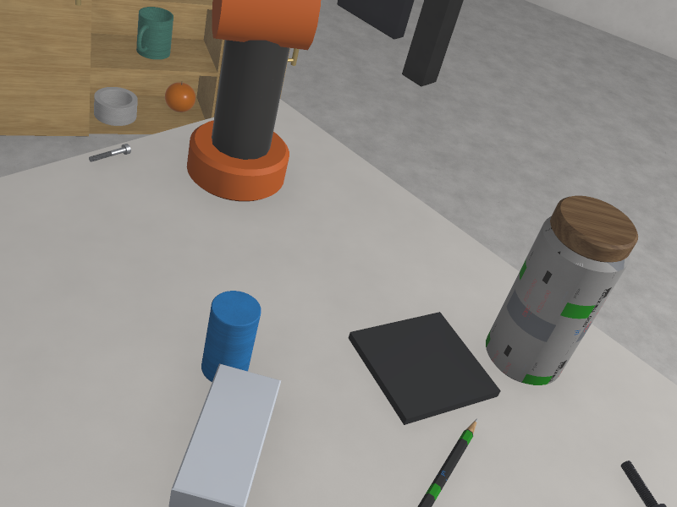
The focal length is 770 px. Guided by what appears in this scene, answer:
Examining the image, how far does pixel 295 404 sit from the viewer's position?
1.717 ft

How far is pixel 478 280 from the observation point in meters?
0.673

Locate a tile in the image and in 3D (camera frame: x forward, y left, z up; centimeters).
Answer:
[422,367], at (56.7, -6.2, -8.4)

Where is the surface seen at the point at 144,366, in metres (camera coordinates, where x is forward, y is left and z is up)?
(0.519, 0.132, -0.076)

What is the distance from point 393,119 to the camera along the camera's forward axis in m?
2.186

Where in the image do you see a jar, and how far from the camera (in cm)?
[560,289], 52.3 cm

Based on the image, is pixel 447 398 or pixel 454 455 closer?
pixel 454 455

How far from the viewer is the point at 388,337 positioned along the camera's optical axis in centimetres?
58.3

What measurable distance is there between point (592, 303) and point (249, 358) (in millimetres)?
239

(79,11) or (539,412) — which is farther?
(79,11)

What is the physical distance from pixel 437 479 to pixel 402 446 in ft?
0.113

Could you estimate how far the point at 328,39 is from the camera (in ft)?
8.205

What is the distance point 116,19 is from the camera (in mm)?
1811

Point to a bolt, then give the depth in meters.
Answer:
(111, 153), 0.684 meters

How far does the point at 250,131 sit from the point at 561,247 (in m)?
0.283

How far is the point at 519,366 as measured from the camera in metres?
0.572

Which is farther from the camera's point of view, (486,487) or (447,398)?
(447,398)

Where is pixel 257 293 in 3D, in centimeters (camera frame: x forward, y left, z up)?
(59.8, 6.3, -3.1)

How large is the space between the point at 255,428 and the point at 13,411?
5.87 inches

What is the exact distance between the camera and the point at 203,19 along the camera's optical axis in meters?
1.879
